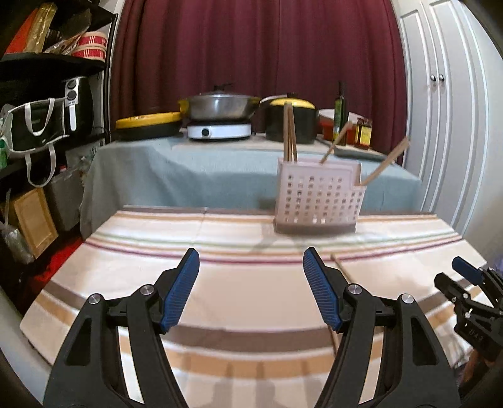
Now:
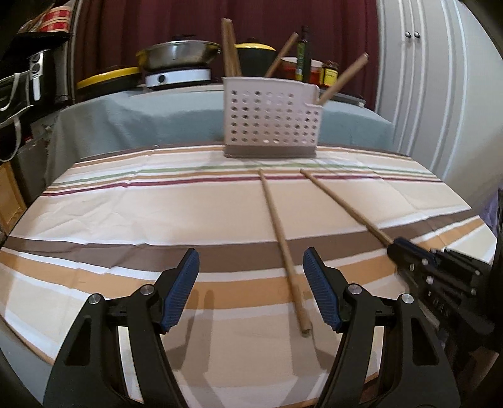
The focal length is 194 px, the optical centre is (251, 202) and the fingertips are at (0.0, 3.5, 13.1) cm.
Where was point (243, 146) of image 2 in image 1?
[294, 225]
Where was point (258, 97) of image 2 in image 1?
[310, 182]
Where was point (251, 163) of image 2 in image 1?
[300, 243]
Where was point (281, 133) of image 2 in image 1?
[328, 213]
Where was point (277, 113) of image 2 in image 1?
[326, 196]
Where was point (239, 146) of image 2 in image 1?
[290, 225]
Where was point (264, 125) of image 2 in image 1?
[314, 207]
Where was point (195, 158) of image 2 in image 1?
[248, 233]
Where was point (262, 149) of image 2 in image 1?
[311, 228]
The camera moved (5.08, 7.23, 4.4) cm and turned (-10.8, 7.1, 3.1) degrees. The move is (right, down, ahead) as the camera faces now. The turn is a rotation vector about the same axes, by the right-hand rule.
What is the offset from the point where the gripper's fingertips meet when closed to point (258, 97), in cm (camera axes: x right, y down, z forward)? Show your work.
Match in image 1: (310, 182)
Lens distortion: too large to triangulate
Estimated depth ≈ 29.2 cm
Right of the camera ≈ 1.1 cm
Down from the camera ≈ -17.7 cm
Offset = (right, down, depth) - fingertips = (1.1, -17.7, 29.2) - (0.0, 3.5, 13.1) = (1.1, -21.2, 16.1) cm
Between the fingers? no
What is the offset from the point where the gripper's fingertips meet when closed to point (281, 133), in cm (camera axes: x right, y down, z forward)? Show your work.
Match in image 1: (328, 213)
Lens distortion: too large to triangulate
Estimated depth ≈ 33.5 cm
Right of the camera ≈ 5.4 cm
Down from the camera ≈ -12.7 cm
Offset = (right, down, depth) - fingertips = (5.4, -12.7, 33.5) - (0.0, 3.5, 13.1) = (5.4, -16.2, 20.4) cm
Between the fingers? no
